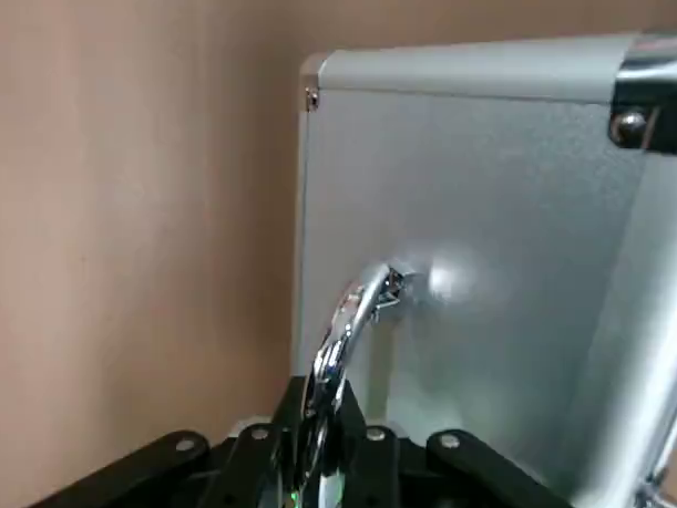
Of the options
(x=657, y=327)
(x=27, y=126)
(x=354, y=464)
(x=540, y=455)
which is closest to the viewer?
(x=354, y=464)

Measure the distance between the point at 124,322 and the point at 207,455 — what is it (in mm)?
332

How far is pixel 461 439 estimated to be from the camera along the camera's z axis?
0.341 feet

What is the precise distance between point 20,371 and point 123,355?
0.347 feet

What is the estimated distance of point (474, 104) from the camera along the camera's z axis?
0.151 m

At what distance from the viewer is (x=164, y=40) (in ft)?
1.033

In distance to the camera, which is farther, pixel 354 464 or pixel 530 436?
pixel 530 436

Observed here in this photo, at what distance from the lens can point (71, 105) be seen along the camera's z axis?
33.2 cm

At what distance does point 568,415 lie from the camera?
0.439ft

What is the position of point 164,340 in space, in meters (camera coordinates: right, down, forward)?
(-0.162, 0.080, 0.400)

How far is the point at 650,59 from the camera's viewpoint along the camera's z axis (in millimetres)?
110

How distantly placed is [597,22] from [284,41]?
0.224 meters

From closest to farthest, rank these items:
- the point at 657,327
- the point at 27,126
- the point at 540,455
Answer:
the point at 657,327 → the point at 540,455 → the point at 27,126

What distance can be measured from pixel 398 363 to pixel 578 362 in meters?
0.076

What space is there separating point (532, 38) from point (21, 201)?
42.1 centimetres

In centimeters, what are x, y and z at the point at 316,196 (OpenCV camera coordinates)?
(-1.2, -3.1, 23.1)

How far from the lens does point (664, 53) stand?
109 millimetres

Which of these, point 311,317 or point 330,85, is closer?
point 330,85

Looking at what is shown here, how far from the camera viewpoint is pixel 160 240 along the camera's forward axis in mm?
367

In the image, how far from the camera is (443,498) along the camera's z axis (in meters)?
0.097

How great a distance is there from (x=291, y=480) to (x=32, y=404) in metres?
0.434

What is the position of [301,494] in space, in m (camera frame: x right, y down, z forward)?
(-0.011, 0.069, 0.122)
